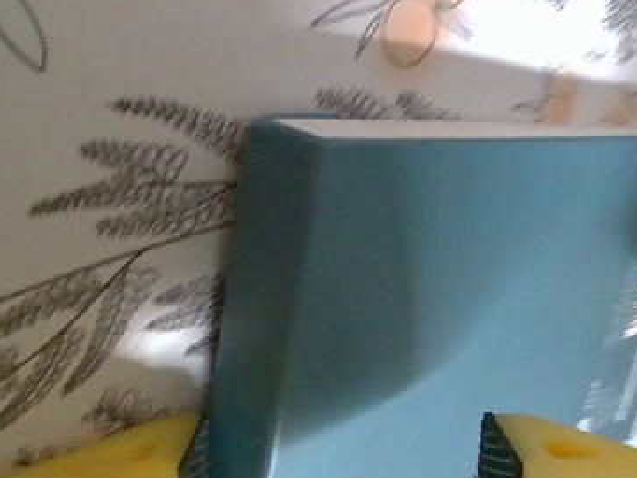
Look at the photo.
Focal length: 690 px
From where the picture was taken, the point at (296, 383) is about 8.7cm away.
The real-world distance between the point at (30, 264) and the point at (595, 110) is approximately 11.7cm.
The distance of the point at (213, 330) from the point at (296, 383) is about 1.5cm.
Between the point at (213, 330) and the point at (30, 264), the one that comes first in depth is the point at (30, 264).
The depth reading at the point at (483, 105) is 11.7cm.
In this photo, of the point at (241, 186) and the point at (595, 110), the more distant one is the point at (595, 110).
